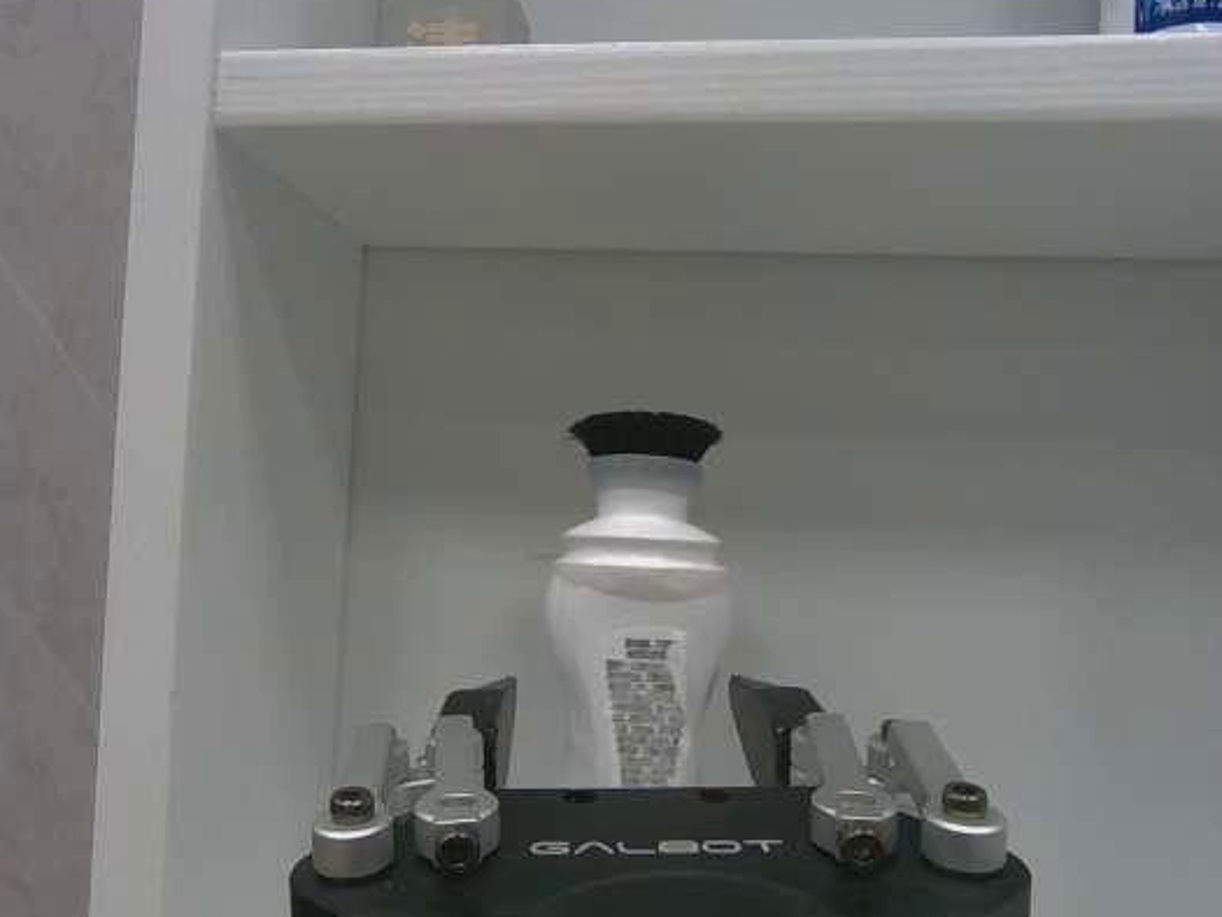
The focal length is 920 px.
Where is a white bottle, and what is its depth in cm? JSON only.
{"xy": [638, 601], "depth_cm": 19.2}
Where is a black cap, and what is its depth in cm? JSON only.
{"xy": [608, 434], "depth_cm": 20.4}
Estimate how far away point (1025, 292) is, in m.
0.250
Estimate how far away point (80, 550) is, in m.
0.312
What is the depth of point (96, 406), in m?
0.313
